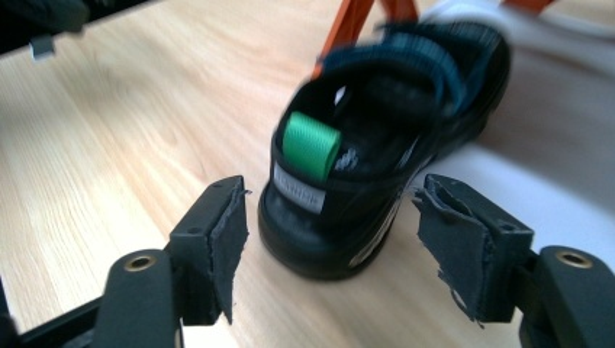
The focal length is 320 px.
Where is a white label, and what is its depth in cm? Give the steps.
Location: (306, 196)
Edges: (274, 176), (322, 204)
Apparent size = sqrt((322 - 274)^2 + (204 - 176)^2) = 56 px
True size ≈ 2.7 cm
Depth = focal length * true size / apparent size = 320 * 2.7 / 56 = 15.4 cm
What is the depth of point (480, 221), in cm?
7.4
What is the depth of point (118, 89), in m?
0.296
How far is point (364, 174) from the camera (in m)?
0.141
